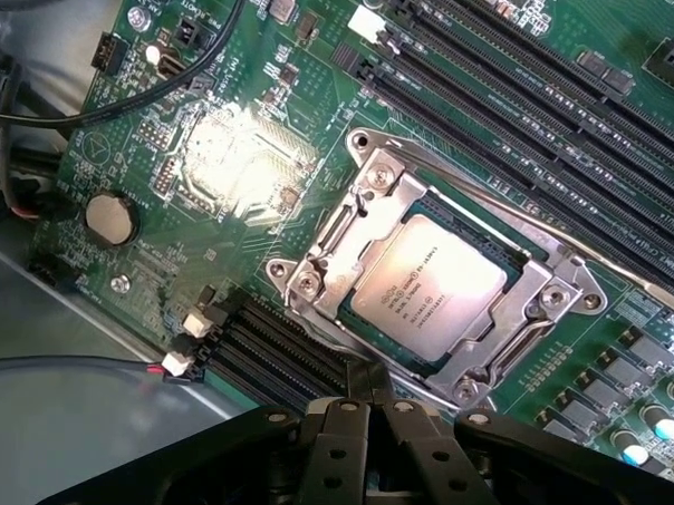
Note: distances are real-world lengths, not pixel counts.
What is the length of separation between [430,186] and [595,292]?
65mm

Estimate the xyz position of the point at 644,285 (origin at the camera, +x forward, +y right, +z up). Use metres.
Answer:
(0.141, 0.099, -0.011)

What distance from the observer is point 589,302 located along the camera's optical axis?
0.147 m

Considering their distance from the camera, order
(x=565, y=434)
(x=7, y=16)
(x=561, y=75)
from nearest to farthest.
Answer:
(x=561, y=75), (x=565, y=434), (x=7, y=16)

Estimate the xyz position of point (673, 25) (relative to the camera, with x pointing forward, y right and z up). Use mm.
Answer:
(124, 94, 64)

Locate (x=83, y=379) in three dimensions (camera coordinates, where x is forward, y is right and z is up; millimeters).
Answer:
(165, -97, -49)

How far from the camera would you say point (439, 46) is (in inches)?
5.26

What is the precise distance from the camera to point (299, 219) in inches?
6.28

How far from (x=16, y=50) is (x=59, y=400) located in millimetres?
143

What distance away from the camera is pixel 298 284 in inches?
6.32

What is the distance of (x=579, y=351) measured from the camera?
15.2 cm

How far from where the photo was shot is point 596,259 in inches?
5.58

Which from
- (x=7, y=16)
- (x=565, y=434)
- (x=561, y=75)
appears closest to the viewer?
(x=561, y=75)

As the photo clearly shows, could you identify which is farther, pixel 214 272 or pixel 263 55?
pixel 214 272

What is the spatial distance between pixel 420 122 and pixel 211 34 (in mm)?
77

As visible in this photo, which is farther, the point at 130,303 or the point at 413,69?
the point at 130,303

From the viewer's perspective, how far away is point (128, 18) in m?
0.150

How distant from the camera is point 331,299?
0.514 feet

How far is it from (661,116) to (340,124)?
3.78 inches

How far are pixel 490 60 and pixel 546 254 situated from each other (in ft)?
0.210

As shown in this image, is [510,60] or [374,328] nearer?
[510,60]

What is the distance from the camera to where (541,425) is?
0.158 meters

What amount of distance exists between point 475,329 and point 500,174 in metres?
0.052
